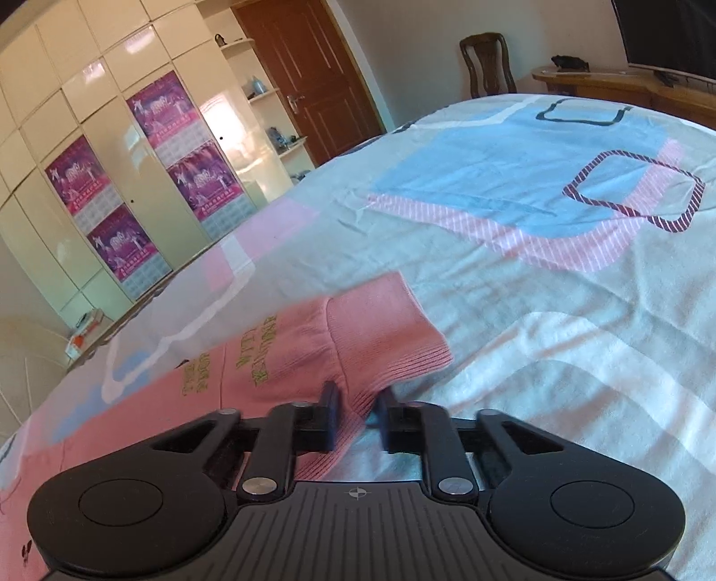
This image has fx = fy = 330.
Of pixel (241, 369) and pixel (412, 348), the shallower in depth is pixel (412, 348).
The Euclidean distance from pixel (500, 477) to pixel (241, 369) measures 18.0 centimetres.
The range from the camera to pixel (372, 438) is 13.5 centimetres.
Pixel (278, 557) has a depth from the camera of 3.8 centimetres.
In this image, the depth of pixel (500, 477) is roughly 6.2 centimetres.
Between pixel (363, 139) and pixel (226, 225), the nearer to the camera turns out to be pixel (226, 225).
